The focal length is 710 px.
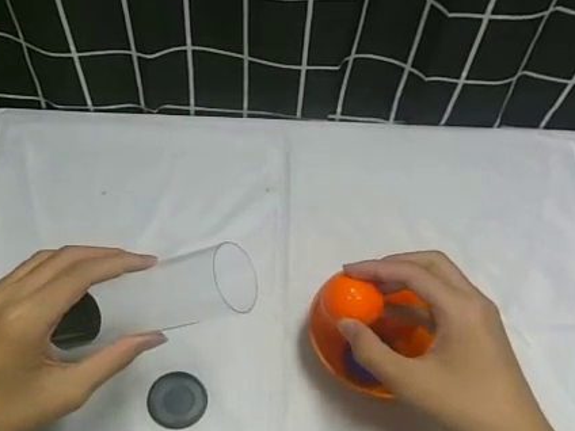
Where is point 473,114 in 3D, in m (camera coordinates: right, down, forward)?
(0.177, -0.108, 0.677)

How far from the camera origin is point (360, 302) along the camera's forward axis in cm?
46.6

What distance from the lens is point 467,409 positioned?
0.412m

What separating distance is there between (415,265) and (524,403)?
0.106 metres

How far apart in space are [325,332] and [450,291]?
103mm

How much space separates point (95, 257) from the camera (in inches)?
15.61

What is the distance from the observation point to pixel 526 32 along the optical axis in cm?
57.9

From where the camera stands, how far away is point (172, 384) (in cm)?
54.2

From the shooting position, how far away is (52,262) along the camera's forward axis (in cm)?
39.9

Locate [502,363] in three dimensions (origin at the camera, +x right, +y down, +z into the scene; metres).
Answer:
(0.124, 0.094, 0.425)

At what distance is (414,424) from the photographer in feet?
1.760

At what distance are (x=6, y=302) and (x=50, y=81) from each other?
0.369 m

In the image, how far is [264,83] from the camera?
2.169 ft

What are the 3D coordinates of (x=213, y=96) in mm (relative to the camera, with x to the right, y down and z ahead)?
(-73, -129, 681)

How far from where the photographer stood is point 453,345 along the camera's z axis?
0.424m

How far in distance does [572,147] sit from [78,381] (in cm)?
51.9
